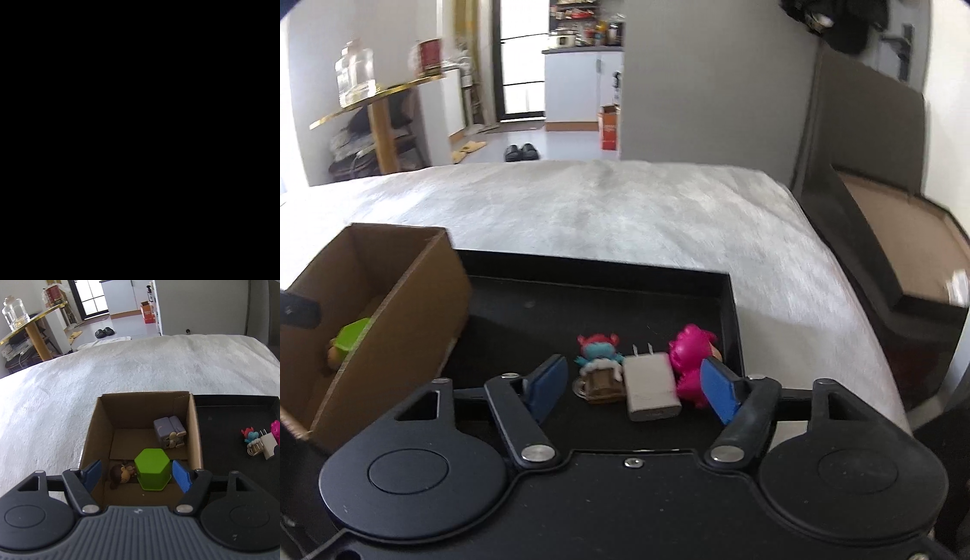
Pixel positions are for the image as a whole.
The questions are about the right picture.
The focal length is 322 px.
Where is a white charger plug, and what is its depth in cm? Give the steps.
Pixel: (651, 386)
Edge pixels: (625, 389), (675, 383)
Size in the image = √((675 - 625)² + (389 - 383)²) = 50 px
Physical size ≈ 3.5 cm
Depth = focal length · physical size / size in the image = 322 · 3.5 / 50 = 22.5 cm
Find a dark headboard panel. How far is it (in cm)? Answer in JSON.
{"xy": [873, 126], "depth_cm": 52.8}
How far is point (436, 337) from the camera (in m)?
0.208
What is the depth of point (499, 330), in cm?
26.9
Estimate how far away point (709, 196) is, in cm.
49.3
